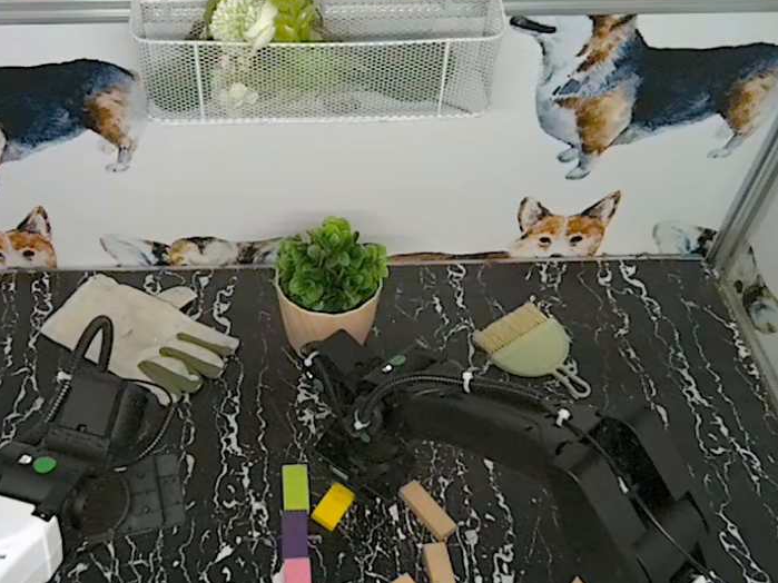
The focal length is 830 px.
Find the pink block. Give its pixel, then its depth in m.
(297, 579), 0.921 m
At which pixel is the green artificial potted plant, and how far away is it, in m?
(332, 267), 1.028 m
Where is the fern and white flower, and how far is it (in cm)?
(271, 1), 83.4 cm
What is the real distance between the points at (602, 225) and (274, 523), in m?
0.674
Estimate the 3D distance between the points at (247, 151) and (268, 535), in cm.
51.4
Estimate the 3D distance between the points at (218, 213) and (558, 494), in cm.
76.0
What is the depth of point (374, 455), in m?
0.850
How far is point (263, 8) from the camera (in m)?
0.833
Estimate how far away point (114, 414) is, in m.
0.657
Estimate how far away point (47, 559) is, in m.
0.552
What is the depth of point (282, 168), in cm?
115.1
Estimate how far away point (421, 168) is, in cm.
115.2
